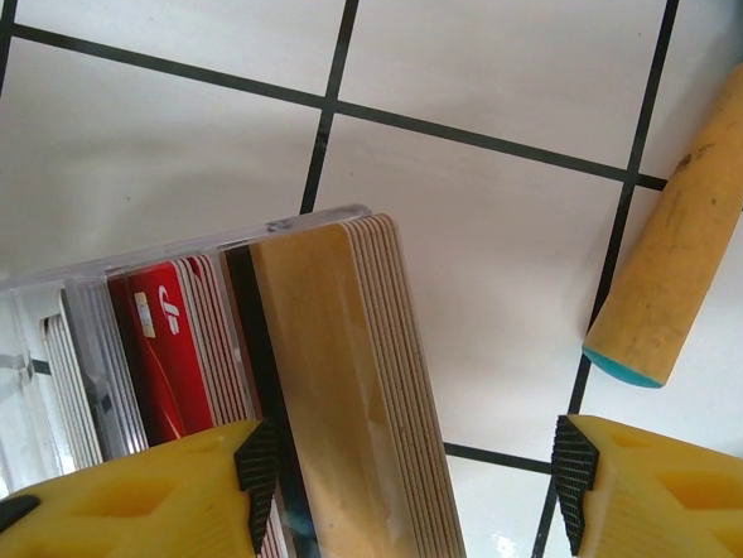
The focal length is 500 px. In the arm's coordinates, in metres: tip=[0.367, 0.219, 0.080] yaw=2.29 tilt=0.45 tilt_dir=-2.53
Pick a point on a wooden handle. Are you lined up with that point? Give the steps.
Wooden handle: pixel (635, 340)
Spot straight below the gripper: (414, 444)
Offset right in the picture ≈ 0.066 m
Offset up in the picture ≈ 0.010 m
Picture right, in the arm's axes = (cos(yaw), sin(yaw)) = (cos(2.29), sin(2.29)) = (-0.659, 0.752)
Picture up, in the arm's axes = (-sin(yaw), cos(yaw)) = (-0.752, -0.659)
Move = offset right × picture right + offset up × picture up = 0.066 × (-0.659, 0.752) + 0.010 × (-0.752, -0.659) = (-0.051, 0.043) m
New position = tip + move = (0.367, 0.219) + (-0.051, 0.043) = (0.316, 0.262) m
Distance to move = √((-0.051)² + 0.043²) = 0.067 m
Lined up (within 0.02 m)? 0.067 ≥ 0.02, so no
